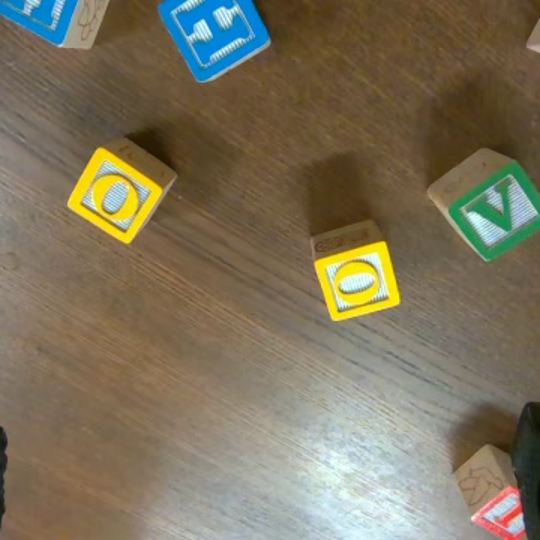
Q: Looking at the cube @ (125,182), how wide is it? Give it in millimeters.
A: 31
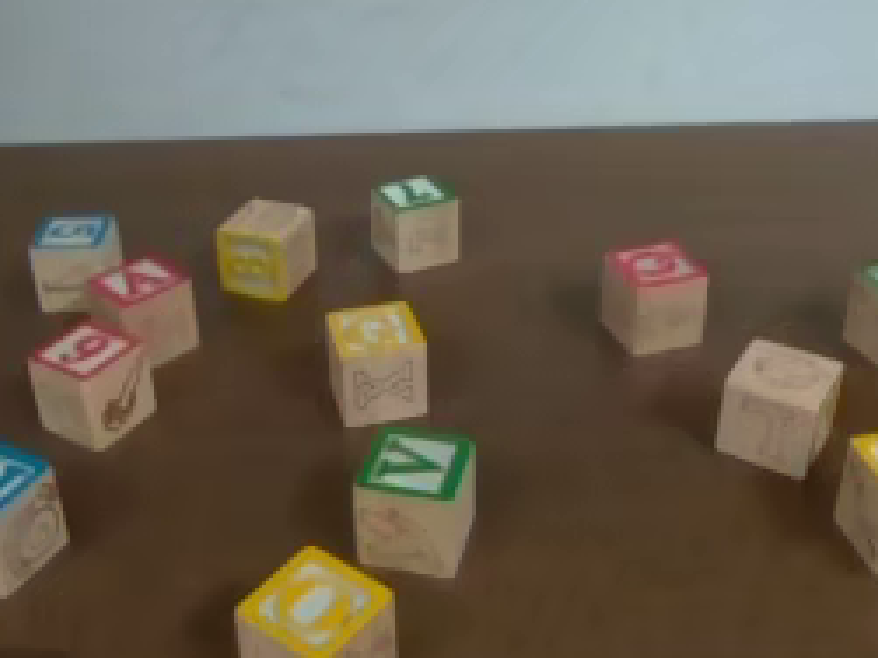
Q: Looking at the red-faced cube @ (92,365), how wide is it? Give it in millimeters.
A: 43
